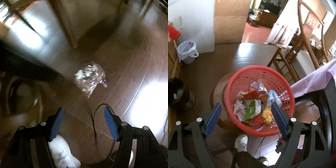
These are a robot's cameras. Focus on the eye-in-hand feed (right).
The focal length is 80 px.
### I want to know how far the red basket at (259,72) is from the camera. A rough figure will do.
Maybe 10 in.

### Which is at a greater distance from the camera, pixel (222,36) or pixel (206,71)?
Pixel (222,36), I'd say.

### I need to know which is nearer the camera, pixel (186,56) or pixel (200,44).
Pixel (186,56), I think.

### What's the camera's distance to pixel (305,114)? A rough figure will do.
34 in or so.

